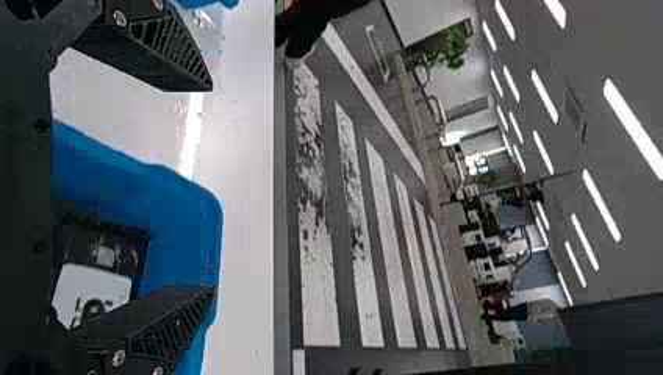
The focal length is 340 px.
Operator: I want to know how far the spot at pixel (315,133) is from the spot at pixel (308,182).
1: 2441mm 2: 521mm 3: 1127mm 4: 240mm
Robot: 2
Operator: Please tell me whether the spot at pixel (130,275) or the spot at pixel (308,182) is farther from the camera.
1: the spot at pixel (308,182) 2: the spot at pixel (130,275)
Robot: 1
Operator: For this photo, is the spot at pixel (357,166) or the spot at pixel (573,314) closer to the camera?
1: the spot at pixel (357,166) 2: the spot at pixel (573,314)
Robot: 2
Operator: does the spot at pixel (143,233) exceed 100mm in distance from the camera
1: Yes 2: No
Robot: 1
